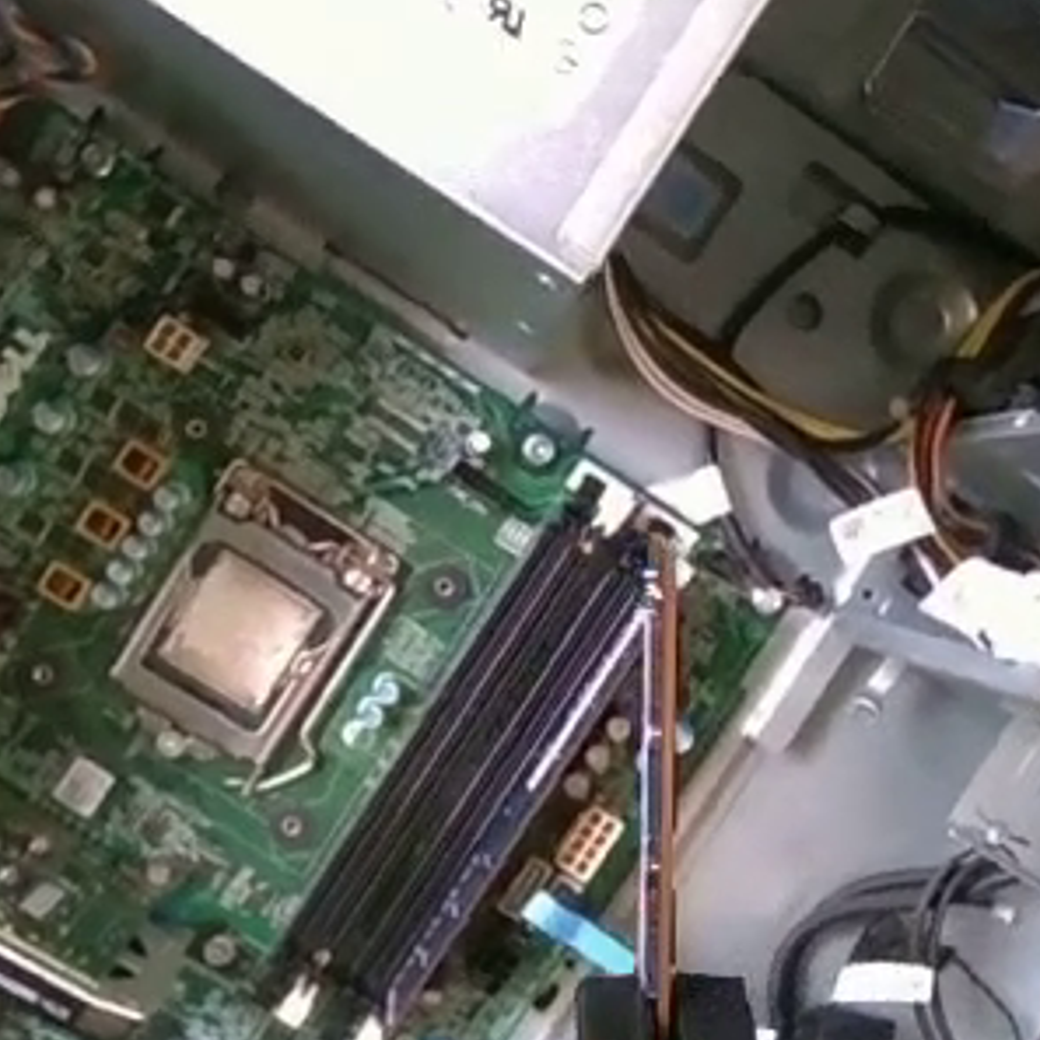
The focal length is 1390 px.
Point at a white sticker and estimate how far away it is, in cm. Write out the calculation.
Location: (894, 516)
Edges: (834, 545), (924, 507)
Apparent span = sqrt((924 - 834)^2 + (545 - 507)^2) = 98 px
True span ≈ 2.4 cm
Depth = focal length * true span / apparent span = 1390 * 2.4 / 98 = 34.0 cm
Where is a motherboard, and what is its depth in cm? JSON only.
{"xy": [134, 768], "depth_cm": 36.2}
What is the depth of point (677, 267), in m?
0.367
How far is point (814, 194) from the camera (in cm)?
36.9
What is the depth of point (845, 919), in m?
0.389
